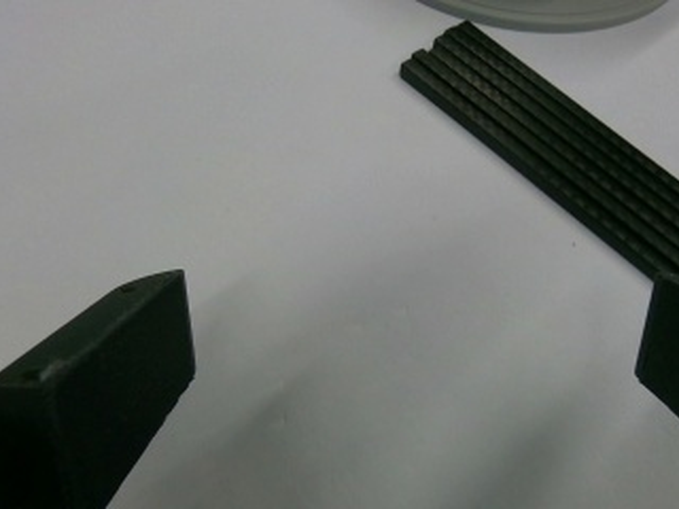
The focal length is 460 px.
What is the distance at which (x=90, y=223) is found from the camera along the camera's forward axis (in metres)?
0.145

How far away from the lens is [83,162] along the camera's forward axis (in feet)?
0.513

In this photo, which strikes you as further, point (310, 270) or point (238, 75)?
point (238, 75)

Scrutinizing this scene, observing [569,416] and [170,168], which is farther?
[170,168]

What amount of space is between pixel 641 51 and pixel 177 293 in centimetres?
19.5

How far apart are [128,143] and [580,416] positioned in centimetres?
16.0

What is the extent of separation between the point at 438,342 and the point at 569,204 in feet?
0.202

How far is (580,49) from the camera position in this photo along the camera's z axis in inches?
6.90

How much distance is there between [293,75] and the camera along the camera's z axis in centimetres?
17.2

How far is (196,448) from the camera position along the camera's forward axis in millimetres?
112

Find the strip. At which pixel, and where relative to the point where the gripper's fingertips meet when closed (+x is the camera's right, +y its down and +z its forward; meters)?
(605, 179), offset (0.067, -0.032, 0.028)

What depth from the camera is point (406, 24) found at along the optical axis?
184 millimetres

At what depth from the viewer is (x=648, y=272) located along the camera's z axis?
4.98 inches

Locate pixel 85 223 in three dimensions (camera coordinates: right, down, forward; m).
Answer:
(-0.076, -0.009, 0.145)

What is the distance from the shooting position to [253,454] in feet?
0.363

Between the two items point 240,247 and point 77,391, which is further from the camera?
point 240,247

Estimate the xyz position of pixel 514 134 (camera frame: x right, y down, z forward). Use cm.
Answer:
(5.8, -4.0, 14.9)

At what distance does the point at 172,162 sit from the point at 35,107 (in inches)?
2.33
